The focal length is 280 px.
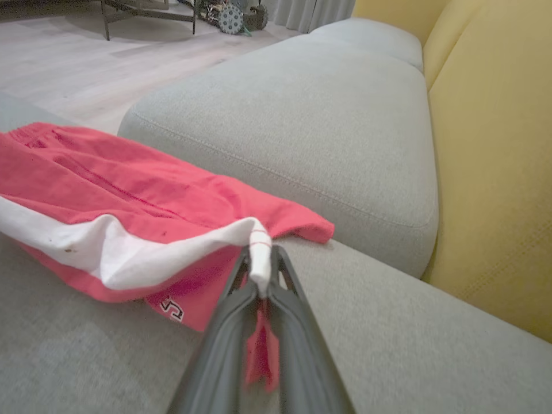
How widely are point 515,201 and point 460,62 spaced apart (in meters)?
0.755

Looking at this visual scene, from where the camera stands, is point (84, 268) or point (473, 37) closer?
point (84, 268)

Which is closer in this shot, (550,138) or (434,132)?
(550,138)

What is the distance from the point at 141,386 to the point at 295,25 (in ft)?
12.138

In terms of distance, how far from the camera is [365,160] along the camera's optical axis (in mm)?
463

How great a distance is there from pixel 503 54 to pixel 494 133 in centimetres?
25.2

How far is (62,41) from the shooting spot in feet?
5.152

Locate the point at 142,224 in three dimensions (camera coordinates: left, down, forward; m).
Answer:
(0.084, 0.011, 0.173)

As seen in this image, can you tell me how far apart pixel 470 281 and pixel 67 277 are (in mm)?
441

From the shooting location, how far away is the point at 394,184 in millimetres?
445

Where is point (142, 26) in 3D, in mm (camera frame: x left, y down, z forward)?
(974, -1315, 2090)

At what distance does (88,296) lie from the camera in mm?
170

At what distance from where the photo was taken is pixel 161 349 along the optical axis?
158 millimetres

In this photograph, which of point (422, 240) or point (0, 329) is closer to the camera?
point (0, 329)

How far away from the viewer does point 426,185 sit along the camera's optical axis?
48.7cm

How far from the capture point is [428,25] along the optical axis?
2079 millimetres

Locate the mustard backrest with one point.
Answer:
(524, 173)

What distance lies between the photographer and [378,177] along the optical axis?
44.2cm
